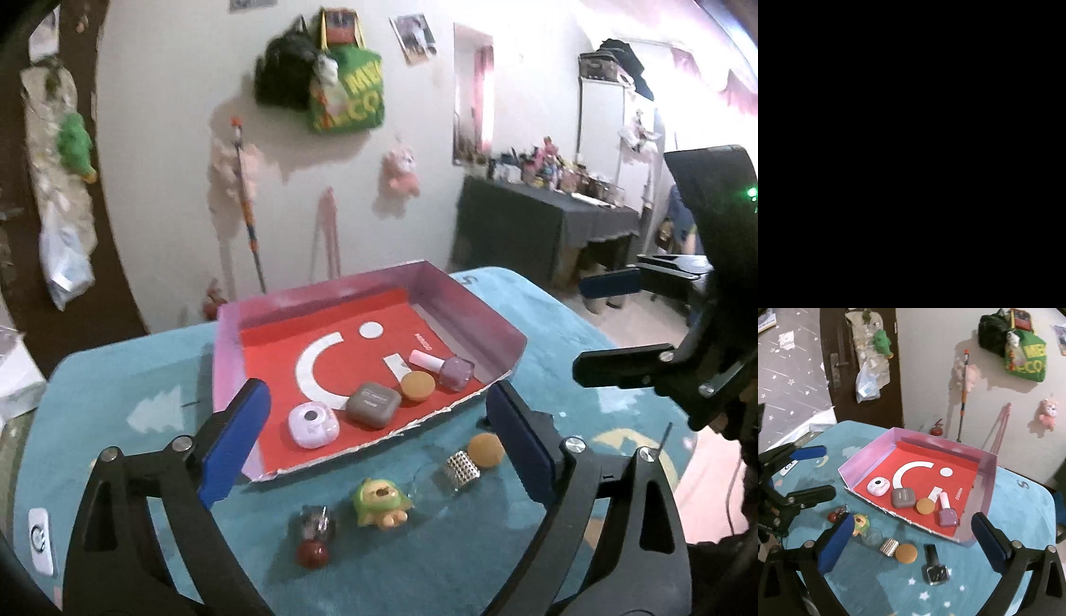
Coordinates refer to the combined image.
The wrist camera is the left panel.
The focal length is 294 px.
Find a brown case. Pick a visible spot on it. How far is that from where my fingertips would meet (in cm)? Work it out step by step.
Where the fingertips would meet: pixel (375, 380), depth ≈ 13.1 cm
Brown case: pixel (374, 406), depth ≈ 28.2 cm
Ahead = object depth - fingertip depth = 28.2 - 13.1 = 15.1 cm
Right of the fingertips ≈ -0.1 cm
Down from the fingertips ≈ 6.7 cm
Total distance = sqrt(ahead^2 + right^2 + down^2) = sqrt(15.1^2 + (-0.1)^2 + 6.7^2) = 16.5 cm
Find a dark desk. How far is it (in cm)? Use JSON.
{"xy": [545, 227], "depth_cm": 111.2}
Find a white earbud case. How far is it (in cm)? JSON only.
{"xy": [313, 424], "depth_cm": 24.9}
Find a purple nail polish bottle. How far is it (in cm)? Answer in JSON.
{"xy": [448, 370], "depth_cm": 31.9}
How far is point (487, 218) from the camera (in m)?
1.452
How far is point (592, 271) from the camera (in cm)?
180.9
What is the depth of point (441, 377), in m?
0.319
